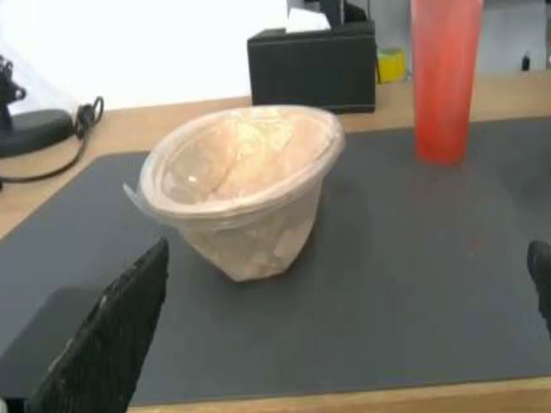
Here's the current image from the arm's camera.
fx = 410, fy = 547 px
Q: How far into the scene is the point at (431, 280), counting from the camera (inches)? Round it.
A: 12 in.
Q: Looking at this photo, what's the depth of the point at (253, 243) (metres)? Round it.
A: 0.30 m.
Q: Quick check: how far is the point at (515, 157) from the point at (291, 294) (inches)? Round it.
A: 12 in.
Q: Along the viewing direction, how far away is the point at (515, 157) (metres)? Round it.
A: 0.45 m.
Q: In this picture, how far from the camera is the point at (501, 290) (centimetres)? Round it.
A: 27 cm.
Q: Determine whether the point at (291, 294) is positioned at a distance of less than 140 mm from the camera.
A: No.
